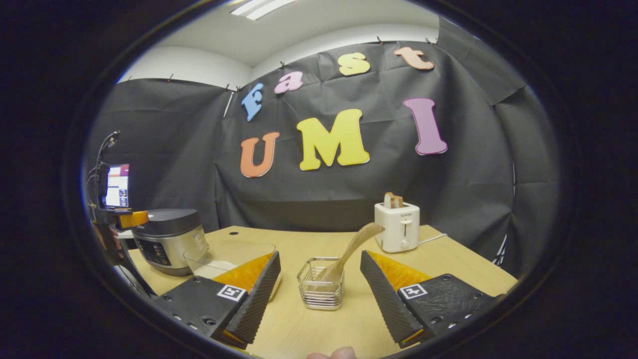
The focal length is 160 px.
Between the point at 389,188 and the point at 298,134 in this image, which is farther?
the point at 298,134

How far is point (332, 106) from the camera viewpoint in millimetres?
750

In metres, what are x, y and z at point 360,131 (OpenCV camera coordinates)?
(0.198, -0.327, 0.686)

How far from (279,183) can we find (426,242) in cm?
78.6

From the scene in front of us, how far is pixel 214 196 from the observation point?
1.140m

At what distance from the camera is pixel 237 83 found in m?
1.281

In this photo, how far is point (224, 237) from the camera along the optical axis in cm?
75.2

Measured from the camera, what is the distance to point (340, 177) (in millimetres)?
740

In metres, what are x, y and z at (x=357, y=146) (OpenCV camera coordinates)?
(0.179, -0.242, 0.696)

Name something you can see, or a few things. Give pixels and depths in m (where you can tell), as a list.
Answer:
- wooden spoon [351, 249]
- toaster [398, 227]: 0.450 m
- clear rice container [227, 257]
- wire chopstick holder [319, 286]

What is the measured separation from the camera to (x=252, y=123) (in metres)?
1.037

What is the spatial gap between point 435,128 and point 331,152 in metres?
0.509

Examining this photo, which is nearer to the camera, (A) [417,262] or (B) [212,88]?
(A) [417,262]

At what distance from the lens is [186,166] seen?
90.6cm

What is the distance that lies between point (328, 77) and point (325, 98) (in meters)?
0.199

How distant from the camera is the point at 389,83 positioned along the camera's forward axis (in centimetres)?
59.3

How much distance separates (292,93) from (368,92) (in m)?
0.499

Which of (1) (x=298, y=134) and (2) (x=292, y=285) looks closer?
(2) (x=292, y=285)
